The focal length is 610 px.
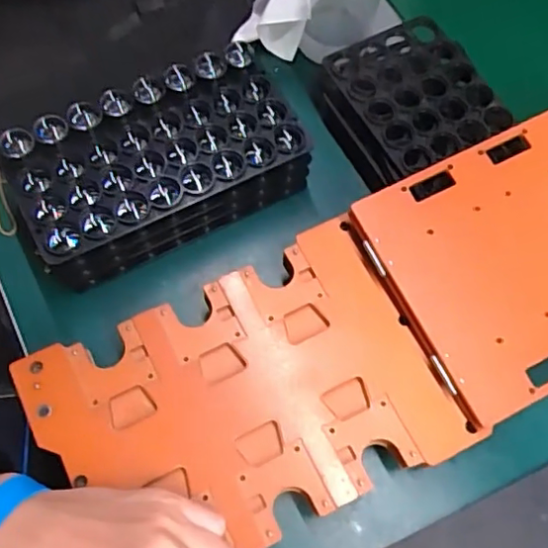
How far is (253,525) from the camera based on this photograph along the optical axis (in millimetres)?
340

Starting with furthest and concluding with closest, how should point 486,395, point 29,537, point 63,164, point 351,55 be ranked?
point 351,55 → point 63,164 → point 486,395 → point 29,537

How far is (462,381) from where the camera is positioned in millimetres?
363

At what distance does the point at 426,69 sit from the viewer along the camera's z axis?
1.533 feet

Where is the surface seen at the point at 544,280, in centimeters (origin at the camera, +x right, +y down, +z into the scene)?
(17.0, 0.4, 38.2)

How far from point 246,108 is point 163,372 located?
0.193 m

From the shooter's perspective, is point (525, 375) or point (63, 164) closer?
point (525, 375)

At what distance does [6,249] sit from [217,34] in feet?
0.809

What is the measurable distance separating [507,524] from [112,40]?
46.1 centimetres

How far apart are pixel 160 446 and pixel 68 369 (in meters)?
0.075

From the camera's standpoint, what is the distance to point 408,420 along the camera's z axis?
366mm

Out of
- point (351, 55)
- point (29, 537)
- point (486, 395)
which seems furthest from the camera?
point (351, 55)

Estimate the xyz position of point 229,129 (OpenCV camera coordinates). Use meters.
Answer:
(-0.031, -0.101, 0.423)

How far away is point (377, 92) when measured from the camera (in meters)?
0.455

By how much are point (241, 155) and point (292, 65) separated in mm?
137

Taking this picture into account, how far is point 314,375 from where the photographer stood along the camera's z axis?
0.378 metres

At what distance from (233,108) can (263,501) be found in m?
0.262

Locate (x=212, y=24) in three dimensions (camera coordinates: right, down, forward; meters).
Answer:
(-0.052, -0.209, 0.511)

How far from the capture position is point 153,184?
405mm

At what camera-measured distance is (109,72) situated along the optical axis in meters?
0.494

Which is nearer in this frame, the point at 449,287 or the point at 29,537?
the point at 29,537

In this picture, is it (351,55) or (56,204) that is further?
(351,55)

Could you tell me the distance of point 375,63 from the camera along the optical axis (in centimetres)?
46.4
